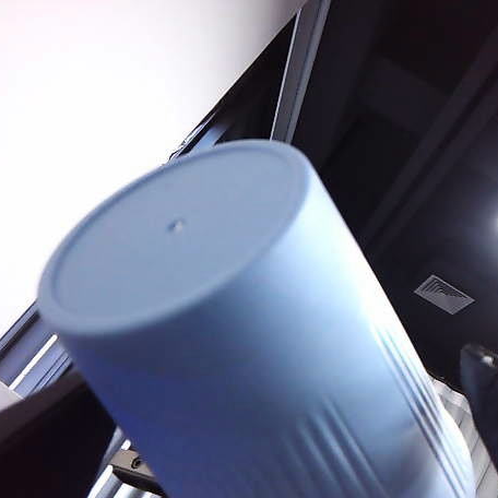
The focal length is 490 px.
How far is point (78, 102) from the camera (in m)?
1.047
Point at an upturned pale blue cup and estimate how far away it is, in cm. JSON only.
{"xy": [234, 327], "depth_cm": 8.2}
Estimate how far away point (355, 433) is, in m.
0.097
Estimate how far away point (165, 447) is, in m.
0.094
